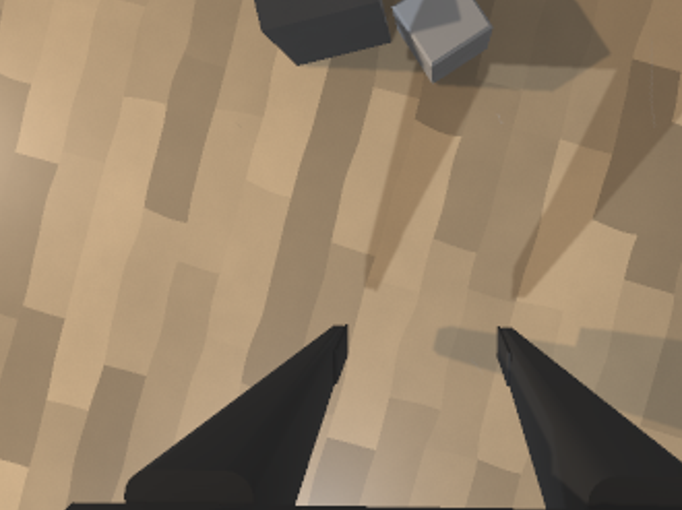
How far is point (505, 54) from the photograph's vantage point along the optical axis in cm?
17.1

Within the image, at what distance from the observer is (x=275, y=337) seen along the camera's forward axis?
7.93 inches

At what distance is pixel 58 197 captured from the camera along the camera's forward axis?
0.703ft

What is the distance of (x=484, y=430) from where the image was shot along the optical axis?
188 mm

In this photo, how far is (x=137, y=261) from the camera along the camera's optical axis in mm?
210

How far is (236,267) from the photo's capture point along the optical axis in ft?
0.662

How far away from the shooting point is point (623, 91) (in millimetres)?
163

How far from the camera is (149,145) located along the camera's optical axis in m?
0.204

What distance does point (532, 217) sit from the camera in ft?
0.574

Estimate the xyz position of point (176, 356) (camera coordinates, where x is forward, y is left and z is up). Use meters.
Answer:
(0.211, 0.062, -0.039)

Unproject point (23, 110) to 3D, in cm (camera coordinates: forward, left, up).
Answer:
(21.4, 12.4, 5.9)
